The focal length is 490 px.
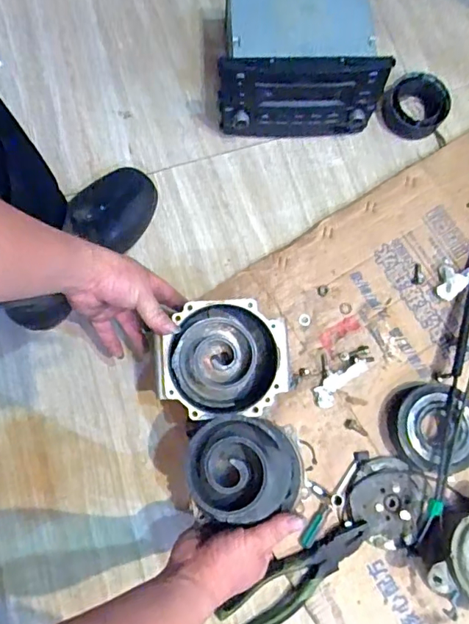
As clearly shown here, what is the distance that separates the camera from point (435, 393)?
59.4 centimetres

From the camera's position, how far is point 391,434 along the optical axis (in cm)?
61.6

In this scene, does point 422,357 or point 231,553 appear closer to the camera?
point 231,553

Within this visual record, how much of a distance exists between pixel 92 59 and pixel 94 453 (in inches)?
22.02

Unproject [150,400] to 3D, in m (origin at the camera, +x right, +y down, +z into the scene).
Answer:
(-0.106, 0.112, 0.622)

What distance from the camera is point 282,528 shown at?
0.473m

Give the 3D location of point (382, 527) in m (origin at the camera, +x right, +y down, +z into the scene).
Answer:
(0.174, 0.254, 0.580)

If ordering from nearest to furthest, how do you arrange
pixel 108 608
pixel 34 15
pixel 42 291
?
1. pixel 108 608
2. pixel 42 291
3. pixel 34 15

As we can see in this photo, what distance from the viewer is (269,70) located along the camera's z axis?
60.6 cm

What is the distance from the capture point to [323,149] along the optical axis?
723mm

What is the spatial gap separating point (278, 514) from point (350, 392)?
0.660 feet

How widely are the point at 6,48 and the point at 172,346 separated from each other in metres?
0.517

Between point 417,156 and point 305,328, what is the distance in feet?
1.031

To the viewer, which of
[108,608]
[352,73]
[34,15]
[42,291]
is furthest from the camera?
[34,15]

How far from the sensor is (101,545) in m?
0.587

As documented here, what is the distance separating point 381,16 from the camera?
31.23 inches

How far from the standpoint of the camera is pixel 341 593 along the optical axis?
0.572m

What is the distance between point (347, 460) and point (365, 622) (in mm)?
179

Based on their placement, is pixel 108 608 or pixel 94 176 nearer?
pixel 108 608

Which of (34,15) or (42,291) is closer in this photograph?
(42,291)

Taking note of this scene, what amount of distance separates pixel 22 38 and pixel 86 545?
69.2 centimetres

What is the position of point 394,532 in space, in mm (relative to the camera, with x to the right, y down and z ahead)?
(188, 259, 579)

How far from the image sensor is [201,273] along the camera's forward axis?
667 mm
